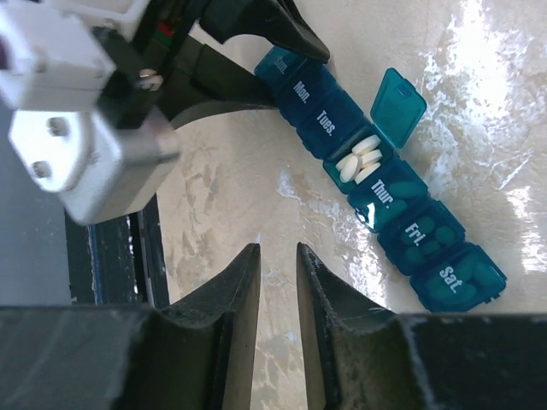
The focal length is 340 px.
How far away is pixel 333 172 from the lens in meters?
0.208

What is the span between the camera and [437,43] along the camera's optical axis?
19.8 cm

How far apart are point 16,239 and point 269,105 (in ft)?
1.397

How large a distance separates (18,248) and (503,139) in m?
0.547

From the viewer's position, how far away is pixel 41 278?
1.351 feet

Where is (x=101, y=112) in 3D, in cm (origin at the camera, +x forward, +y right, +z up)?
(8.8, -4.7, 2.6)

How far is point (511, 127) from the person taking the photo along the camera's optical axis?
0.178m

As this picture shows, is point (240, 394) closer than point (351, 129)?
Yes

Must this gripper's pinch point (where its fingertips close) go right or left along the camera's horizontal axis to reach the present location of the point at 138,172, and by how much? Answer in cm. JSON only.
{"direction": "left", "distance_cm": 4.1}

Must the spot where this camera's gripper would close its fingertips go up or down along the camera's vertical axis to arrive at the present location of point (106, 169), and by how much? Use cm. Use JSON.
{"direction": "up", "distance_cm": 2.9}

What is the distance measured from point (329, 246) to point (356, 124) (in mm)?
82

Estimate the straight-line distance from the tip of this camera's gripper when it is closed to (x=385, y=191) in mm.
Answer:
78

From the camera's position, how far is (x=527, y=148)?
0.174 m

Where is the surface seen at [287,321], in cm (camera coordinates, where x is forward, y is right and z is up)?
(24.5, 0.5, -8.1)

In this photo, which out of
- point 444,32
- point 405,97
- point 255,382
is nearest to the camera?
point 405,97

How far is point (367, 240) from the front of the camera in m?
0.216

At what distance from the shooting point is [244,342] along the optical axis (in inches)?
3.19

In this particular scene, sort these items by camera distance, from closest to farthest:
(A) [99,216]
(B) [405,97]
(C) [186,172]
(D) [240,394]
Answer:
(D) [240,394]
(A) [99,216]
(B) [405,97]
(C) [186,172]

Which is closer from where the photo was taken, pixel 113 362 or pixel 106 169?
pixel 113 362

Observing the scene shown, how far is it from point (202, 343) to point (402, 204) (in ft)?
0.527

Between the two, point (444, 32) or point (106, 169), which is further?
point (444, 32)

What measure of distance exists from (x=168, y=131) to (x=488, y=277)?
0.522ft

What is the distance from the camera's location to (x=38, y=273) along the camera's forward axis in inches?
16.37

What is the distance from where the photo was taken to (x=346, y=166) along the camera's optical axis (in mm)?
201

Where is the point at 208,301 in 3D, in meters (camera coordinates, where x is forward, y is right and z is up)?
(0.083, -0.018, -0.023)

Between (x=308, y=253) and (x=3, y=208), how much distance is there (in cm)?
52.7

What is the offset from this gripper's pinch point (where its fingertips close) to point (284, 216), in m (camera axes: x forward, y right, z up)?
(0.099, 0.004, 0.013)
